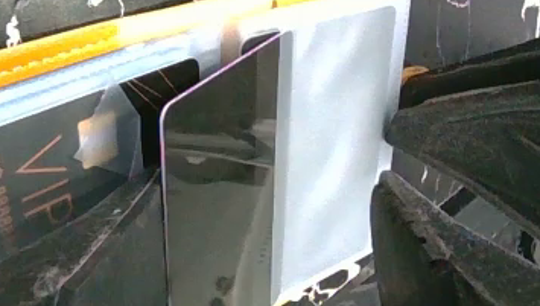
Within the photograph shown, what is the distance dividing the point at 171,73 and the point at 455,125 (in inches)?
3.43

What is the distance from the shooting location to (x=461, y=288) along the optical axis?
3.17 inches

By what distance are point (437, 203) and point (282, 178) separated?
13.0 cm

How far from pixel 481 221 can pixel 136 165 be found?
0.239 meters

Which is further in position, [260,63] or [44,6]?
[260,63]

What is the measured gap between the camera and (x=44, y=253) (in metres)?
0.093

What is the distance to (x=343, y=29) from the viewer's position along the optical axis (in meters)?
0.169

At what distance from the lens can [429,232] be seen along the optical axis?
0.337ft

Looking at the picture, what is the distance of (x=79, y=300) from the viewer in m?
0.082

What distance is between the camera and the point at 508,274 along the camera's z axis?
0.279 ft

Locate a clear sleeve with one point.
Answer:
(336, 116)

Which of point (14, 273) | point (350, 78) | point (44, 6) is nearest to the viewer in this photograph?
point (14, 273)

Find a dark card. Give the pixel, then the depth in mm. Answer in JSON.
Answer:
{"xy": [221, 186], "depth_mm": 157}

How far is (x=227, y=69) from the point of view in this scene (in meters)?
0.144

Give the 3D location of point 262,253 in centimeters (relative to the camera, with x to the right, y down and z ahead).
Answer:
(-0.2, 2.7, 18.3)

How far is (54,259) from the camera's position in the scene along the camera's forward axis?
0.300 ft

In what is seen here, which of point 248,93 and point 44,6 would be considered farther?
point 248,93

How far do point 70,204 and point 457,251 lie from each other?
0.078 metres

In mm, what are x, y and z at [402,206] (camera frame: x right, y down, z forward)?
(23, 9, 117)
